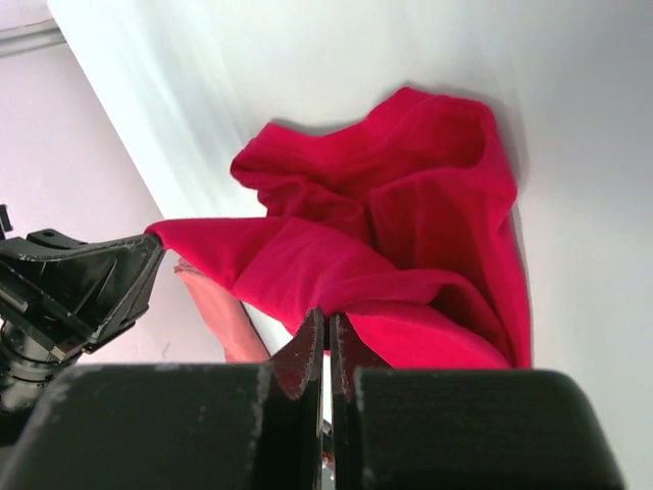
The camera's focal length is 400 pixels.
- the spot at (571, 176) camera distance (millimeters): 155
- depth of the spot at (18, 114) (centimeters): 67.1
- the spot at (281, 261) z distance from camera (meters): 0.228
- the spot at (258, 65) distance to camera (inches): 10.4
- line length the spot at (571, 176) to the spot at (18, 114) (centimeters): 83.4
